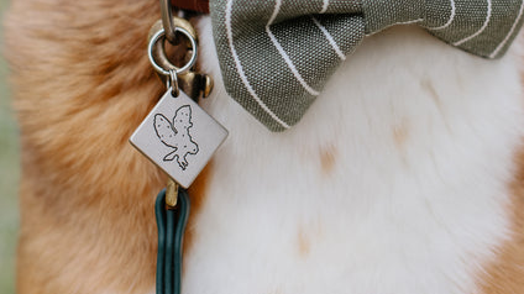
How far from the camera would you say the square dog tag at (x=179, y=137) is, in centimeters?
41.0
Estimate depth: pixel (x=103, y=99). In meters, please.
0.452
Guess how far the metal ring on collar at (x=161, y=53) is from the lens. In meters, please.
0.419
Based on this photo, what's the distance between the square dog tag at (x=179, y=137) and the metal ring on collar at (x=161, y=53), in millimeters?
30
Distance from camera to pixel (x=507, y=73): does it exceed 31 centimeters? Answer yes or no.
Yes.
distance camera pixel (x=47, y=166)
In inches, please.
18.1
